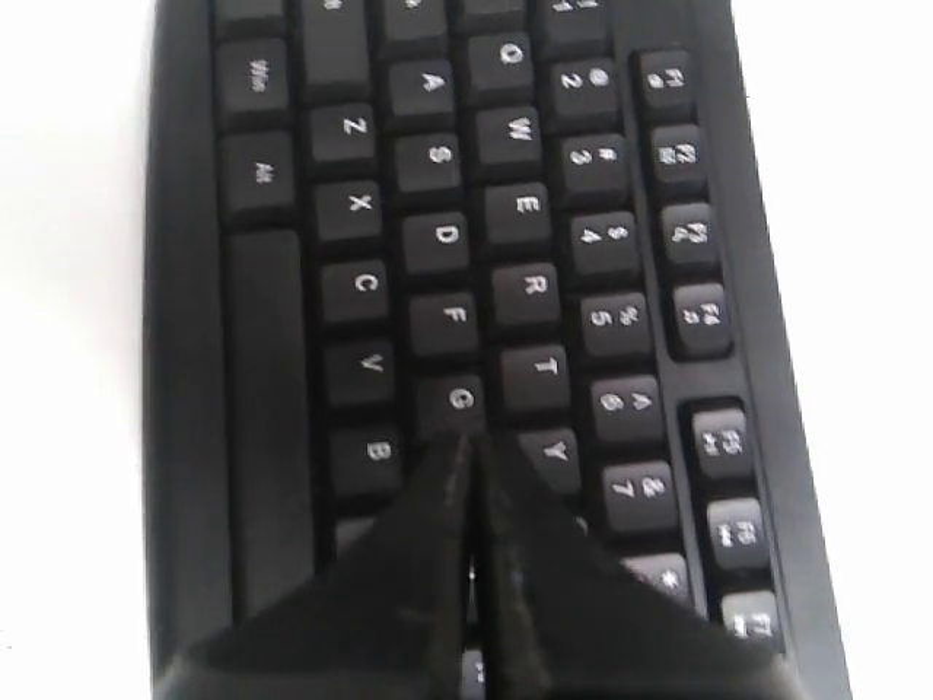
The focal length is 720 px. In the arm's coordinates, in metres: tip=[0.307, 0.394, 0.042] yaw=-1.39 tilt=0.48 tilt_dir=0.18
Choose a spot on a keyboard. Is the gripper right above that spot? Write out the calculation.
Keyboard: pixel (439, 215)
Spot straight below the gripper: (468, 496)
Offset right in the image ≈ -0.007 m
Offset up in the image ≈ 0.063 m
Image right, in the arm's axes = (cos(yaw), sin(yaw)) = (cos(-1.39), sin(-1.39)) = (0.180, -0.984)
Image up, in the arm's axes = (-sin(yaw), cos(yaw)) = (0.984, 0.180)
Move = offset right · image right + offset up · image up = -0.007 · (0.180, -0.984) + 0.063 · (0.984, 0.180) = (0.061, 0.018) m
Goal = tip + move = (0.307, 0.394) + (0.061, 0.018) = (0.368, 0.412) m
Distance to move = √(0.061² + 0.018²) = 0.064 m
Lined up (within 0.02 m)? 0.064 ≥ 0.02, so no
